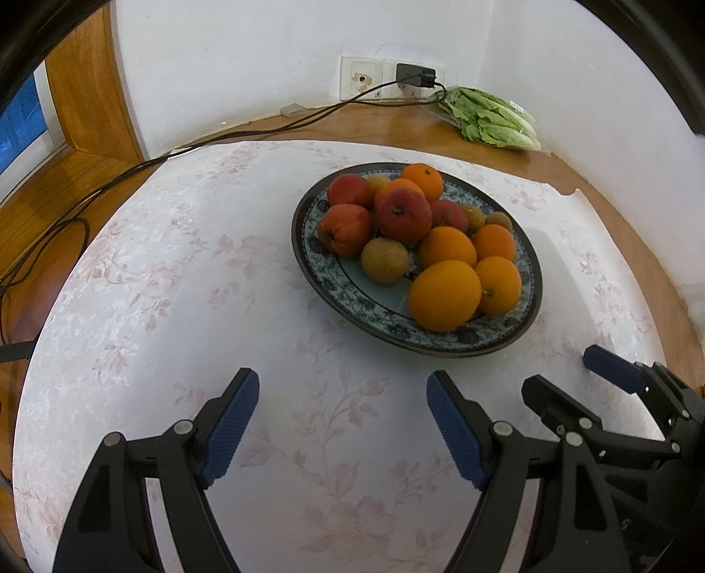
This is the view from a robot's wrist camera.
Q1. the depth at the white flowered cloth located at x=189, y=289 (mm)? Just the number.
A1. 154

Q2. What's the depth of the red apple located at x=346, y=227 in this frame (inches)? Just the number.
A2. 5.7

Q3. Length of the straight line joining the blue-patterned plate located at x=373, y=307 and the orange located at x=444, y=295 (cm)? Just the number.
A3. 4.0

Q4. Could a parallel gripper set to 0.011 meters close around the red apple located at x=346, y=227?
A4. No

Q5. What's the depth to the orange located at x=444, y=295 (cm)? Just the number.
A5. 11.9

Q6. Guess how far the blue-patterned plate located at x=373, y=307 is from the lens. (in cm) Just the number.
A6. 14.5

